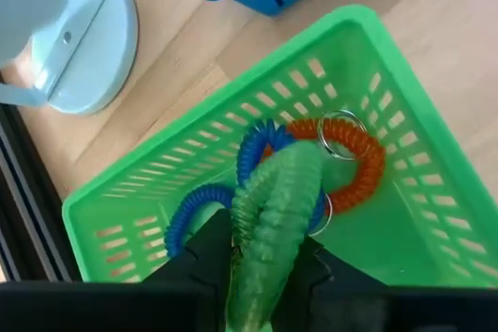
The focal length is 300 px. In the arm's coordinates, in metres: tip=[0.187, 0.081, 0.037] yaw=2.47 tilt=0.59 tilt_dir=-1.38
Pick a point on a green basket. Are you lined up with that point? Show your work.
Green basket: at (424, 236)
Where the gripper would land: (279, 209)
Error right in the image ≈ 0.060 m
Error up in the image ≈ -0.008 m
Image right, in the arm's axes = (cos(yaw), sin(yaw)) = (cos(2.47), sin(2.47)) = (-0.783, 0.622)
Image up, in the arm's axes = (-sin(yaw), cos(yaw)) = (-0.622, -0.783)
Move = error right × image right + error up × image up = 0.060 × (-0.783, 0.622) + (-0.008) × (-0.622, -0.783) = (-0.042, 0.044) m
Target = tip + move = (0.187, 0.081) + (-0.042, 0.044) = (0.145, 0.125) m
Distance to move = √((-0.042)² + 0.044²) = 0.061 m
Lined up (within 0.02 m)? 0.061 ≥ 0.02, so no
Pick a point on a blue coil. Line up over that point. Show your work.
Blue coil: at (209, 193)
Where the gripper would land: (279, 209)
Error right in the image ≈ -0.035 m
Error up in the image ≈ 0.008 m
Image right, in the arm's axes = (cos(yaw), sin(yaw)) = (cos(2.47), sin(2.47)) = (-0.783, 0.622)
Image up, in the arm's axes = (-sin(yaw), cos(yaw)) = (-0.622, -0.783)
Move = error right × image right + error up × image up = -0.035 × (-0.783, 0.622) + 0.008 × (-0.622, -0.783) = (0.022, -0.028) m
Target = tip + move = (0.187, 0.081) + (0.022, -0.028) = (0.209, 0.053) m
Distance to move = √(0.022² + (-0.028)²) = 0.036 m
Lined up before the move (within 0.02 m)? 0.036 ≥ 0.02, so no
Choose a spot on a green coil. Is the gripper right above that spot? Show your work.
Green coil: at (274, 200)
Where the gripper would land: (279, 209)
Error right in the image ≈ 0.019 m
Error up in the image ≈ 0.010 m
Image right, in the arm's axes = (cos(yaw), sin(yaw)) = (cos(2.47), sin(2.47)) = (-0.783, 0.622)
Image up, in the arm's axes = (-sin(yaw), cos(yaw)) = (-0.622, -0.783)
Move = error right × image right + error up × image up = 0.019 × (-0.783, 0.622) + 0.010 × (-0.622, -0.783) = (-0.021, 0.004) m
Target = tip + move = (0.187, 0.081) + (-0.021, 0.004) = (0.166, 0.085) m
Distance to move = √((-0.021)² + 0.004²) = 0.021 m
Lined up (within 0.02 m)? 0.021 ≥ 0.02, so no
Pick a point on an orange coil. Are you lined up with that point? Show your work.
Orange coil: at (343, 133)
Where the gripper would land: (279, 209)
Error right in the image ≈ 0.032 m
Error up in the image ≈ 0.034 m
Image right, in the arm's axes = (cos(yaw), sin(yaw)) = (cos(2.47), sin(2.47)) = (-0.783, 0.622)
Image up, in the arm's axes = (-sin(yaw), cos(yaw)) = (-0.622, -0.783)
Move = error right × image right + error up × image up = 0.032 × (-0.783, 0.622) + 0.034 × (-0.622, -0.783) = (-0.046, -0.007) m
Target = tip + move = (0.187, 0.081) + (-0.046, -0.007) = (0.141, 0.074) m
Distance to move = √((-0.046)² + (-0.007)²) = 0.047 m
Lined up (within 0.02 m)? 0.047 ≥ 0.02, so no
